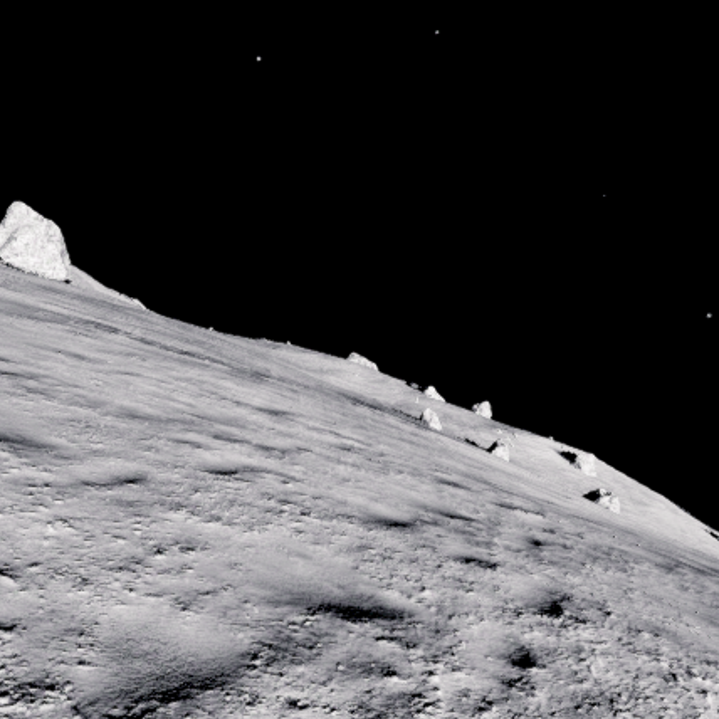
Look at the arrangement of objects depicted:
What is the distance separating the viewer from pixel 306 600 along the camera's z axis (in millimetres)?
4104

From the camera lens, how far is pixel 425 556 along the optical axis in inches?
227

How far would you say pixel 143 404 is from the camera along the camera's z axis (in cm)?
902

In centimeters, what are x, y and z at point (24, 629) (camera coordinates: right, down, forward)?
(-190, 155, 292)

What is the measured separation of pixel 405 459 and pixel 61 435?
7025mm

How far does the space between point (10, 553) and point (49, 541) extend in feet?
1.00

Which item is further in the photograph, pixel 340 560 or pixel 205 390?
pixel 205 390

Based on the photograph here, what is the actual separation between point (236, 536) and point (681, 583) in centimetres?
749

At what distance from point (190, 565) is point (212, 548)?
1.30 feet

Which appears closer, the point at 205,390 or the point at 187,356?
the point at 205,390

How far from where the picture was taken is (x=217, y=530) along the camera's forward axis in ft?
16.2

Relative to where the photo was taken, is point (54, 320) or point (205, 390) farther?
point (54, 320)

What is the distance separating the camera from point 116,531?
14.2 ft

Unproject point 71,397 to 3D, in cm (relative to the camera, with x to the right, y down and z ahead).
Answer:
(-425, 63, 802)

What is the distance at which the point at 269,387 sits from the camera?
613 inches

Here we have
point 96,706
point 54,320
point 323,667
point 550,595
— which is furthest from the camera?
point 54,320

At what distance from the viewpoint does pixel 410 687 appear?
3322 mm

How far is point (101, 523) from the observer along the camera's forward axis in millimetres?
4406

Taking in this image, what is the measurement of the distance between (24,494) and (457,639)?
12.6ft

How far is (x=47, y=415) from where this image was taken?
22.3 feet

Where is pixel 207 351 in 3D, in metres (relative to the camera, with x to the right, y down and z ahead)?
(-5.17, -0.09, 18.61)

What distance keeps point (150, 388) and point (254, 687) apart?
320 inches

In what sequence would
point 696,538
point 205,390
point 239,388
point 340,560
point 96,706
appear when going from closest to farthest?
point 96,706 < point 340,560 < point 205,390 < point 239,388 < point 696,538
